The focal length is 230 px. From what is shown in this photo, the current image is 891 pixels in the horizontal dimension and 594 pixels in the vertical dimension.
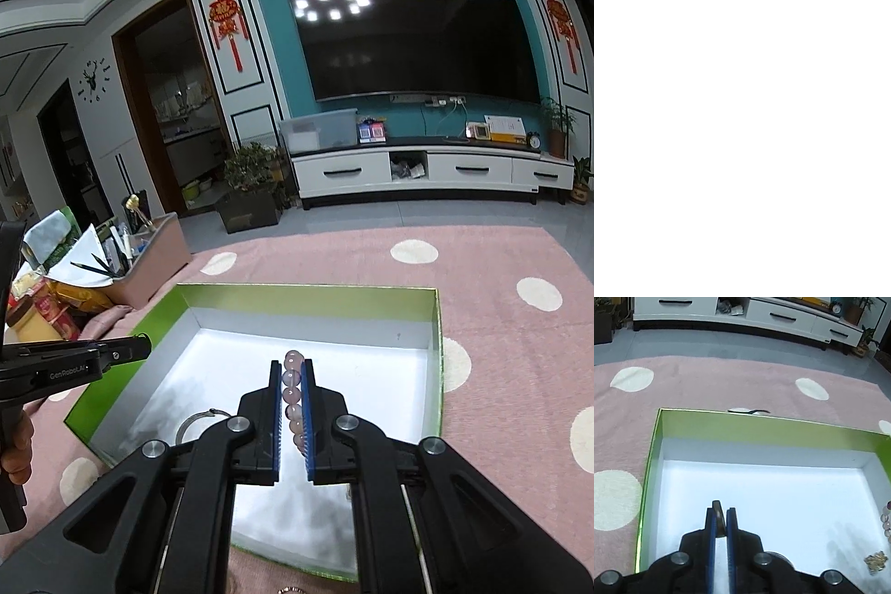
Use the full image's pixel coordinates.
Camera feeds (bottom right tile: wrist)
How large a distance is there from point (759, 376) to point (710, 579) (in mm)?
370

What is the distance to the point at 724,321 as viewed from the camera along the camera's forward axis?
1533 mm

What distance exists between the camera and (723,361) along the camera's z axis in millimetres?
390

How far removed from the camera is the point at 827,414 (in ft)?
1.229

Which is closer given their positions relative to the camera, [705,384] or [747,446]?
[747,446]

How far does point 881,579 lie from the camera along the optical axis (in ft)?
0.630

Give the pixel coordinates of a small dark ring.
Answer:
(717, 508)

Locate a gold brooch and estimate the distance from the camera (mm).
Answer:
(876, 560), 196 mm

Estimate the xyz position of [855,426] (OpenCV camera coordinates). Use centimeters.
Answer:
(20.7, -3.6, 37.6)

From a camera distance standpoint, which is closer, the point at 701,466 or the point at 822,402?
the point at 701,466

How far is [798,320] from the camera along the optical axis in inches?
64.71

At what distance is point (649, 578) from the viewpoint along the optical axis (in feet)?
0.204

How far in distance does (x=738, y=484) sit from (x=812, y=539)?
0.098 m

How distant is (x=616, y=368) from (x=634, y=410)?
119 mm

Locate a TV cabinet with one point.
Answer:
(741, 310)

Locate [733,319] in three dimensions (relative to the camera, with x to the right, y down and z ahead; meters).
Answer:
(-0.046, -0.966, 1.539)

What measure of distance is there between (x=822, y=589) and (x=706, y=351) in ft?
4.849

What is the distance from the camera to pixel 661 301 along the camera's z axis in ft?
4.203

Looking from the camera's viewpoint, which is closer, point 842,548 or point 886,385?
point 842,548

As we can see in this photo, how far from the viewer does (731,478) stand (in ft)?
0.783
